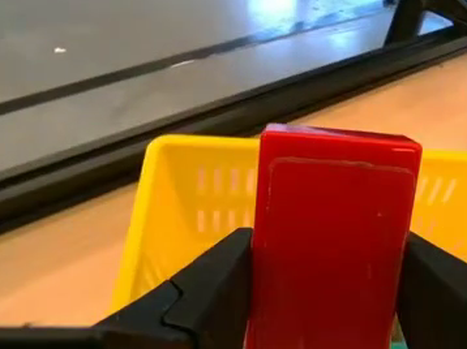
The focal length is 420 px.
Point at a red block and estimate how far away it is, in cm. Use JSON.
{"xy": [331, 259], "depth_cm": 9.2}
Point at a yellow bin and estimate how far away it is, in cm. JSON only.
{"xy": [166, 216], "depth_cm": 16.6}
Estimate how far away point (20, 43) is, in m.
1.71
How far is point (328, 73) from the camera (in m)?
0.29
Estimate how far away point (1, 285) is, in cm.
17.4
